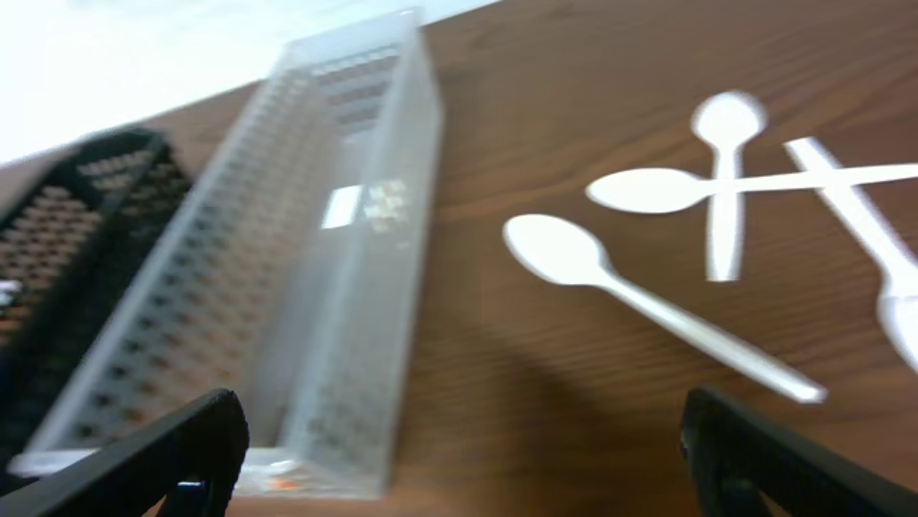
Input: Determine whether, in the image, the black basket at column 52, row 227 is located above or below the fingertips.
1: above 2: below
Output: 1
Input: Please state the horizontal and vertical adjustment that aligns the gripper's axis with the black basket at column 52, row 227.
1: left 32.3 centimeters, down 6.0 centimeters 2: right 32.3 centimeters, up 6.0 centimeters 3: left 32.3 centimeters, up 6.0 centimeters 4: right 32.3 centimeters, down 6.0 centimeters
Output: 1
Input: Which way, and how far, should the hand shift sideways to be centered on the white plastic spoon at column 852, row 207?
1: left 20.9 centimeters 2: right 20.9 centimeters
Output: 2
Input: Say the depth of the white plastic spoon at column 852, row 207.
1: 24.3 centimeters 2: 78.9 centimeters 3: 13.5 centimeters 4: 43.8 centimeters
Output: 1
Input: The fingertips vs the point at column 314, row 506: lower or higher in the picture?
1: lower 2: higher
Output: 2
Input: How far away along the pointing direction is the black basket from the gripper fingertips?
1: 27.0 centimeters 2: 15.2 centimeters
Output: 1
